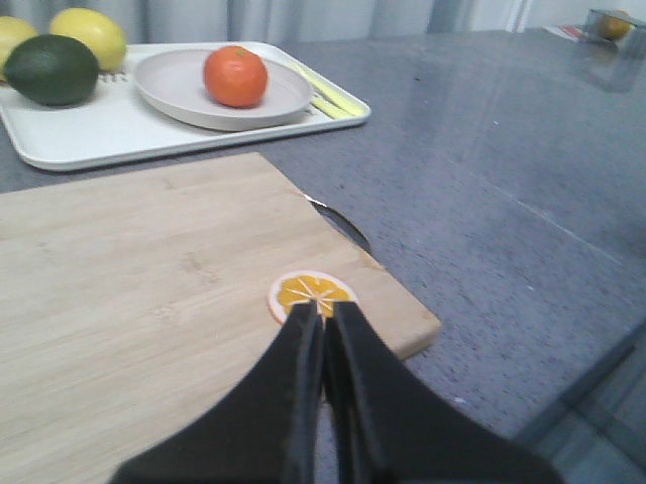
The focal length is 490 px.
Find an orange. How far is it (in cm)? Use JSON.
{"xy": [236, 76], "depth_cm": 52.8}
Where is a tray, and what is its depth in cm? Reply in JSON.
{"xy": [115, 128], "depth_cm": 48.6}
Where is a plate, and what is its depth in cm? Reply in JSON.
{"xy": [169, 83], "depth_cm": 59.2}
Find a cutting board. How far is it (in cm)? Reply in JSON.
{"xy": [137, 274], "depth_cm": 31.1}
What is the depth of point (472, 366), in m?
0.313
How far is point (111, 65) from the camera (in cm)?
57.5
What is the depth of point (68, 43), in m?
0.480
